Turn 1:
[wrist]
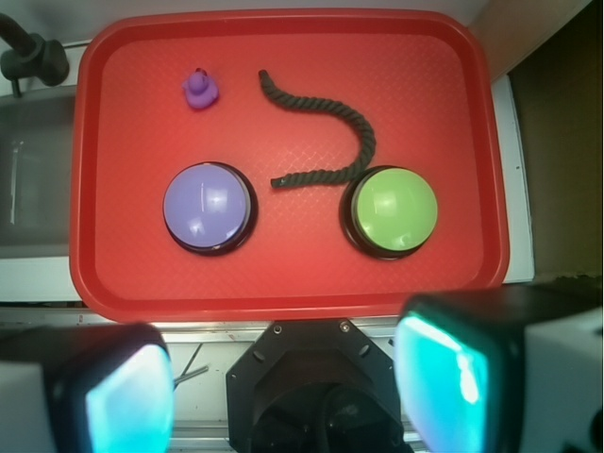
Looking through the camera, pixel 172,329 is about 28.4 centimetres away.
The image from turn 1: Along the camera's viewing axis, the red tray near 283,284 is 28.8 centimetres out.
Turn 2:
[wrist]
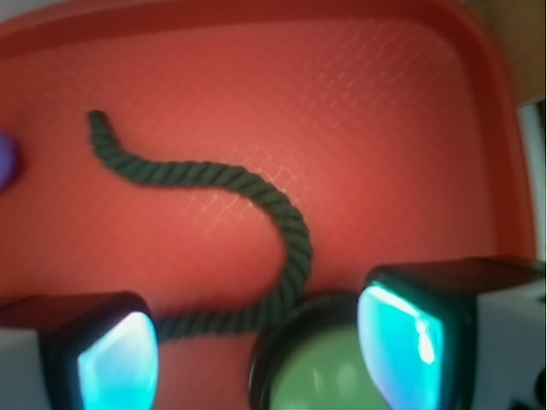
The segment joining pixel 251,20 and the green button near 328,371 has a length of 17.6 centimetres.
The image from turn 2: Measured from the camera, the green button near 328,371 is 10.8 centimetres away.
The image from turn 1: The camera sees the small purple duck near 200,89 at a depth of 28.1 centimetres.
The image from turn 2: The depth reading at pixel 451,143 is 15.0 centimetres.
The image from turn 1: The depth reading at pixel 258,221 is 29.0 centimetres.
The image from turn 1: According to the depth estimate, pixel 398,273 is 29.0 centimetres from the camera.
